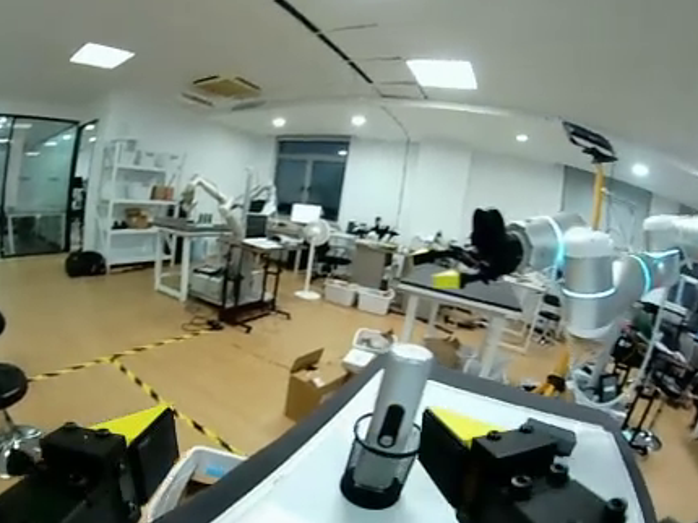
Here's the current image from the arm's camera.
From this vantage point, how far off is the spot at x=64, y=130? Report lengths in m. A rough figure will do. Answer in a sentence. The spot at x=64, y=130 sits about 4.1 m away.
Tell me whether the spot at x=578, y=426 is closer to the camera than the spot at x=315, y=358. Yes.
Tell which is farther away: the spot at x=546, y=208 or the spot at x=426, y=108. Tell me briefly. Looks like the spot at x=546, y=208.
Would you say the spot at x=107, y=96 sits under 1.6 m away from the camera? No.
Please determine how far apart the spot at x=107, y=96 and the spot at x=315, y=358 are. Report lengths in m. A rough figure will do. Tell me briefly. ~4.9 m
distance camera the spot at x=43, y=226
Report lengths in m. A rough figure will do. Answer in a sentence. It's about 4.1 m away.
